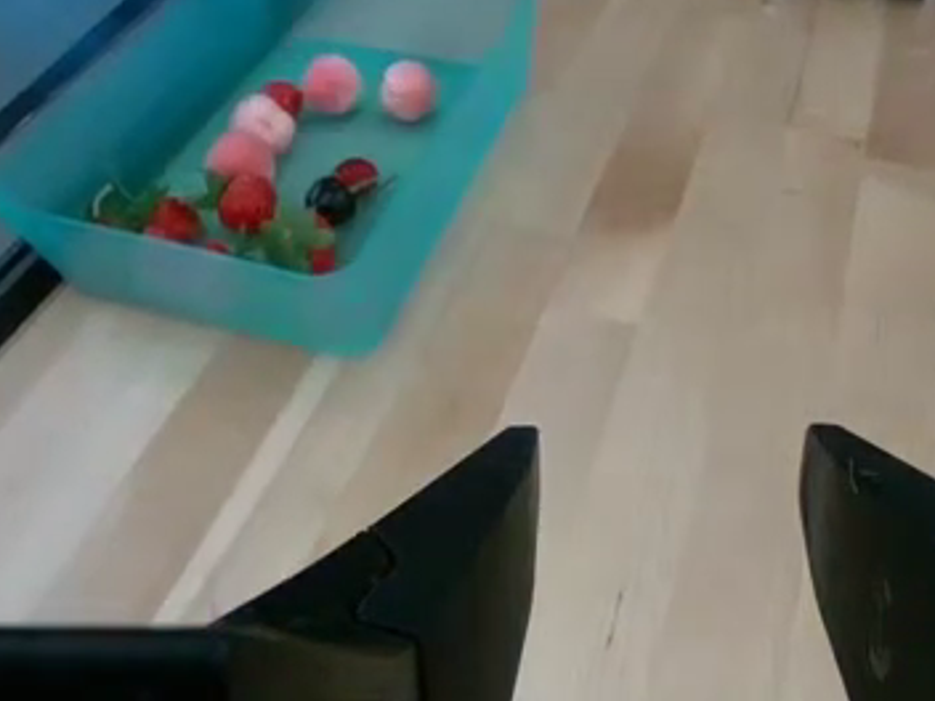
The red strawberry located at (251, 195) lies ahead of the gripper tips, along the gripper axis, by 0.332 meters.
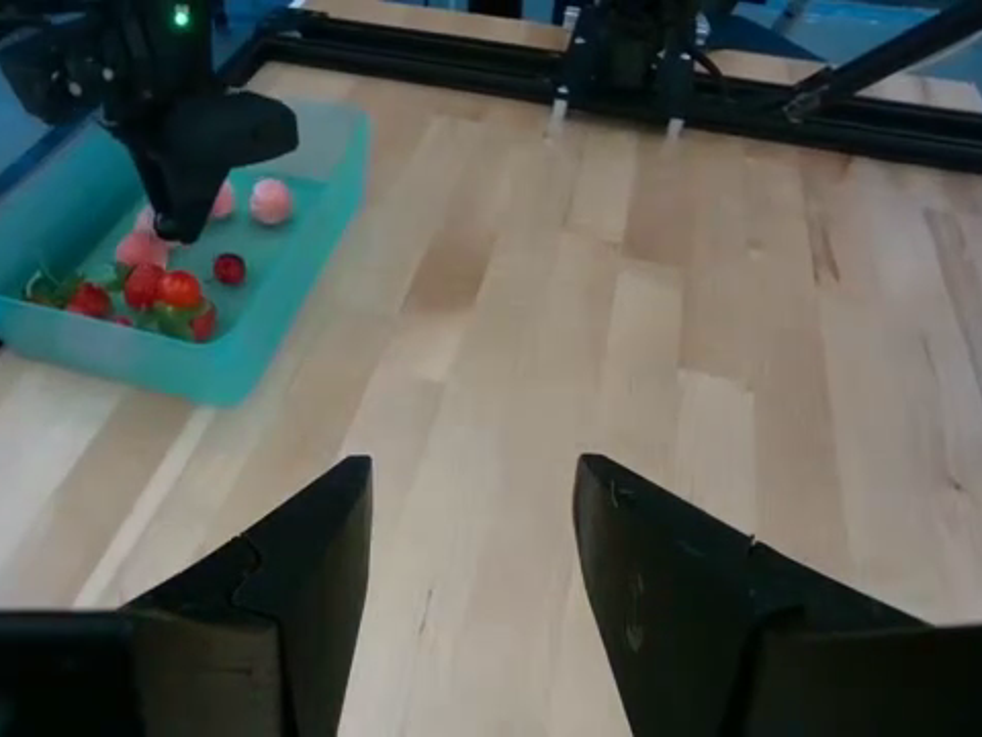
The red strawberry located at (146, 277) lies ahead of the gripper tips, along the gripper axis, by 0.333 meters.
